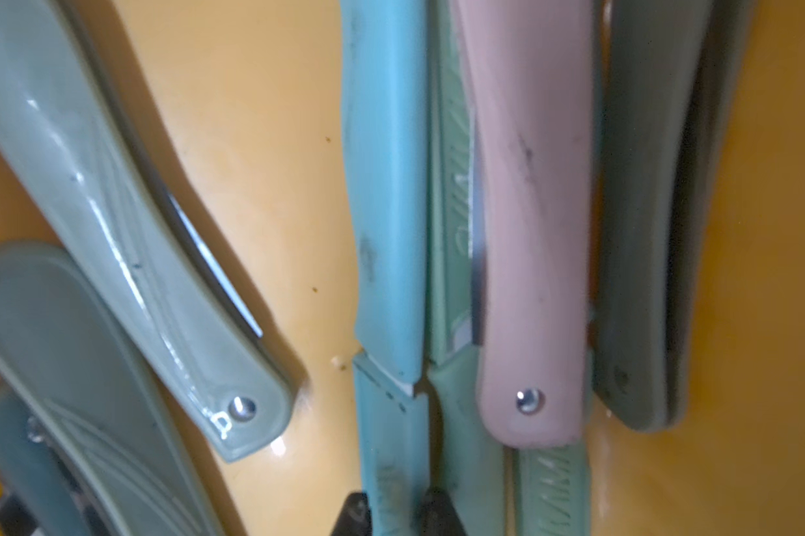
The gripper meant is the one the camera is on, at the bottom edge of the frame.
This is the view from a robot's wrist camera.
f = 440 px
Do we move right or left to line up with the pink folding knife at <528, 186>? right
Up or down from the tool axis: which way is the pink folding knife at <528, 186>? up
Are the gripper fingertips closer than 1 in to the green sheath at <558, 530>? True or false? false
